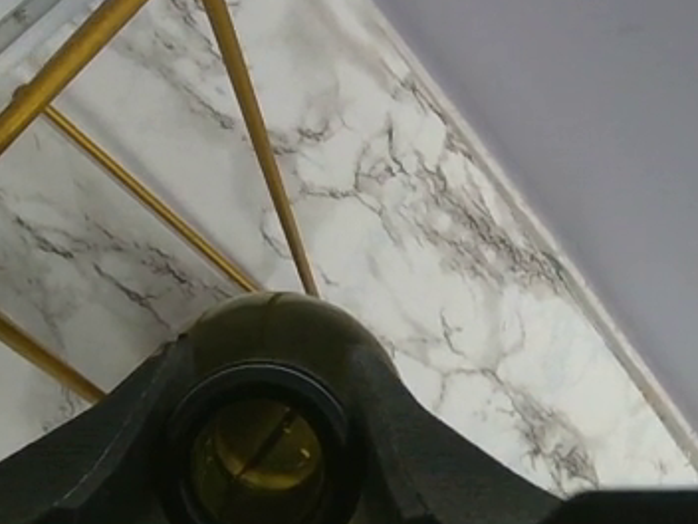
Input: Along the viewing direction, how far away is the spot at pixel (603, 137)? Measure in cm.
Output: 41.9
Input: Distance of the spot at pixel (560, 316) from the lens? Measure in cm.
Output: 51.4
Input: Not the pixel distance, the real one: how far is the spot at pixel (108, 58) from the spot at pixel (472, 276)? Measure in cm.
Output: 24.4
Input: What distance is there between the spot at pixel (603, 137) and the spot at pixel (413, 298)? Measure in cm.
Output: 13.5
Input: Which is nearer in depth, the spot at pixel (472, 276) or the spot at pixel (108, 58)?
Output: spot at pixel (108, 58)
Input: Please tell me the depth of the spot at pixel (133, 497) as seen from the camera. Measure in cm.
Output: 9.6
